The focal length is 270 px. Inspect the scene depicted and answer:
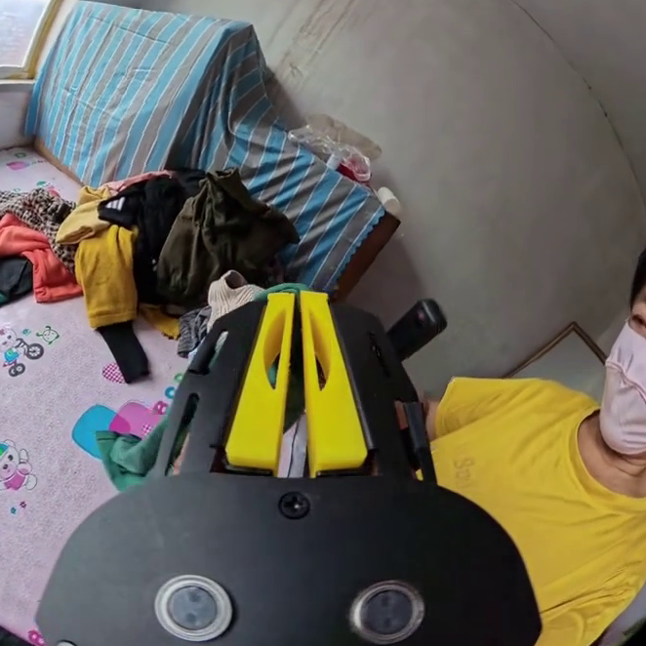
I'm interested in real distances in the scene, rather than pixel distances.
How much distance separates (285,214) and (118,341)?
84.1cm

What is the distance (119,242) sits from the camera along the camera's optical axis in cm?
66.6

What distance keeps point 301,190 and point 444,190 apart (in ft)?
3.17

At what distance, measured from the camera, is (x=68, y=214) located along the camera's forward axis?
621mm

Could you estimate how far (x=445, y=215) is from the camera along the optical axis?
1554 mm

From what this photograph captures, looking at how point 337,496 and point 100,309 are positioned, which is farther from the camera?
point 100,309

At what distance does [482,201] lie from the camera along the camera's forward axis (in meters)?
1.47

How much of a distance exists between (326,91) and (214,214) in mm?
1088

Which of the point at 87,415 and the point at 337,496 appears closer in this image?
the point at 337,496

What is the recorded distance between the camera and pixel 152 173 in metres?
0.92

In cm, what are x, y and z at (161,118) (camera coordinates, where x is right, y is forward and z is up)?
(-66.7, 80.9, 86.4)

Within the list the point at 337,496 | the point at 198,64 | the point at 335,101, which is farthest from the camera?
the point at 335,101

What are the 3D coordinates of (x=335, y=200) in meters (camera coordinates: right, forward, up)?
(0.062, 1.104, 0.527)

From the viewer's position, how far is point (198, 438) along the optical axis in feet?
0.21

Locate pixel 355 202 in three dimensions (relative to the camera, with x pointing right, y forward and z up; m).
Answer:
(0.151, 1.103, 0.517)

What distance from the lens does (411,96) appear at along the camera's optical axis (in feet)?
3.95

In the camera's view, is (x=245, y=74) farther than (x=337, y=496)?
Yes

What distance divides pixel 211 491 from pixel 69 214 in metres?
1.09

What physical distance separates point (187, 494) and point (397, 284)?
74.00 inches

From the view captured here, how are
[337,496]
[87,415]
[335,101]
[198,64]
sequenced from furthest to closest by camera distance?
[335,101] > [198,64] > [87,415] > [337,496]

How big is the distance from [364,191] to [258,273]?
579mm

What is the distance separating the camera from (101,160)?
849 mm

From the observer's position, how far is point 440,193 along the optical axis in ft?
4.88
